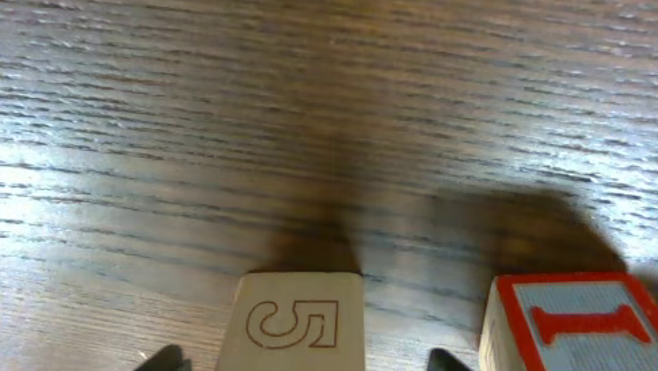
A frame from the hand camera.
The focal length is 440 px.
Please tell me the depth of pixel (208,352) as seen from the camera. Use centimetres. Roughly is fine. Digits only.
12
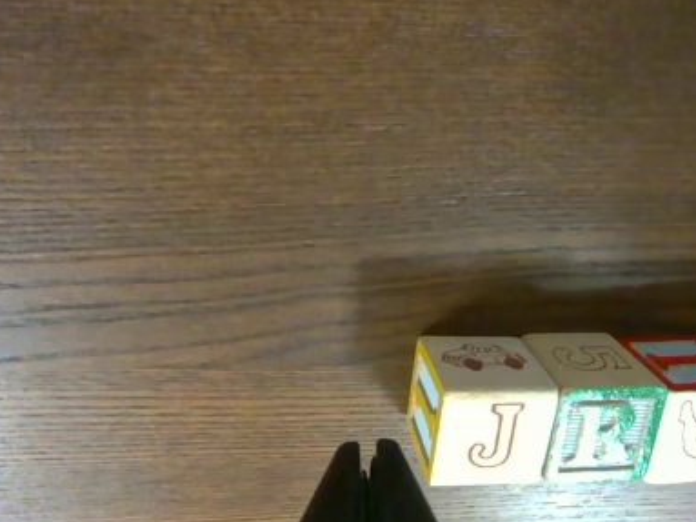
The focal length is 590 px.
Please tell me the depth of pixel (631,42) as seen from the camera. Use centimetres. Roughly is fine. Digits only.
15
